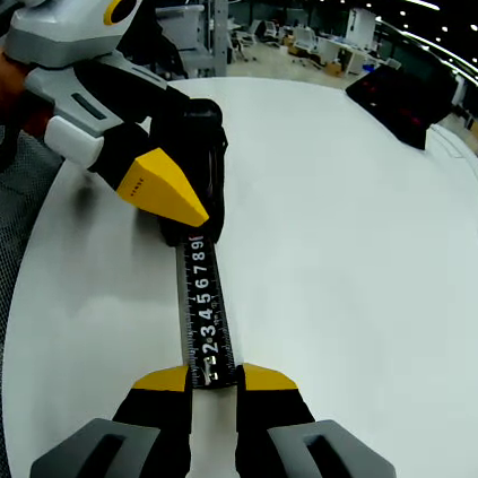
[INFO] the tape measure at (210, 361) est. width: 0.02 m
